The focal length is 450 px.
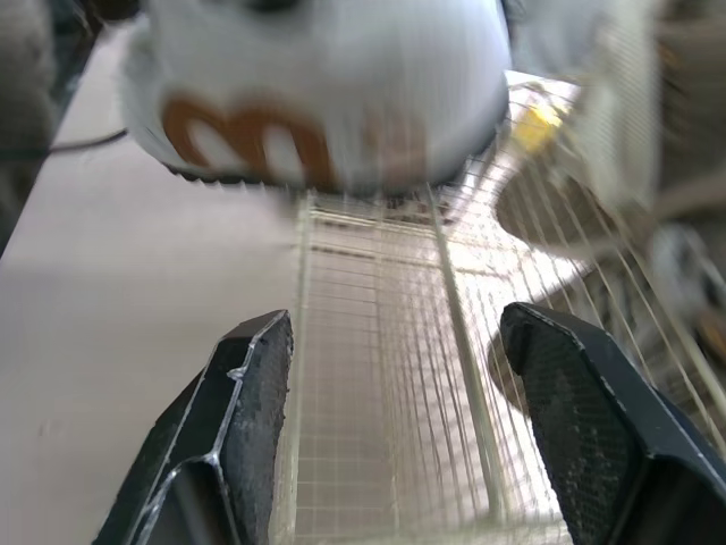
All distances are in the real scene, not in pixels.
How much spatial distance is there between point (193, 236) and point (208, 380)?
1.062 ft

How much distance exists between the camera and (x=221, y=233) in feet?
1.237

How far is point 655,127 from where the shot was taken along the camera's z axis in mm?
177

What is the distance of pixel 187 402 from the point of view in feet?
0.218

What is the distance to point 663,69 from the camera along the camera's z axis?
0.568 feet

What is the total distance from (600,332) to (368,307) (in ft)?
0.967

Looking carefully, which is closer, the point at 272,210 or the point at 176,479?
the point at 176,479

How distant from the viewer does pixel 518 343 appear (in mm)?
97

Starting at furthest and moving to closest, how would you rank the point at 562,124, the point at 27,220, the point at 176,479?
the point at 27,220
the point at 562,124
the point at 176,479

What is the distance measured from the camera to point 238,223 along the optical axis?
38.9cm

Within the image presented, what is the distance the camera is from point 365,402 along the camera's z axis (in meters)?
0.318

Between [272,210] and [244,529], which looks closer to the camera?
[244,529]

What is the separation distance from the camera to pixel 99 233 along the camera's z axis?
34.5 cm

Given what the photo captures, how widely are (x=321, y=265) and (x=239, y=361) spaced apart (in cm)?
31.3

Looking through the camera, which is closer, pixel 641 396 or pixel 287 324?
pixel 641 396

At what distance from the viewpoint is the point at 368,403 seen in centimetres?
31.7

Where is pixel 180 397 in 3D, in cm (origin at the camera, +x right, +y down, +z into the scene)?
(-2.8, 1.9, 6.8)

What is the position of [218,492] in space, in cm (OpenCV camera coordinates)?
(-2.0, 3.0, 6.0)

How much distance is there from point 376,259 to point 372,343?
3.35 inches

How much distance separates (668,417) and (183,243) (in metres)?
0.357

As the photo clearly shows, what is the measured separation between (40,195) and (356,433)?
12.20 inches

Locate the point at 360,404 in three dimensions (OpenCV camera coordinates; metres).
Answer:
(-0.002, 0.092, 0.316)

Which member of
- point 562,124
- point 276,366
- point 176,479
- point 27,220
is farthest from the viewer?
point 27,220
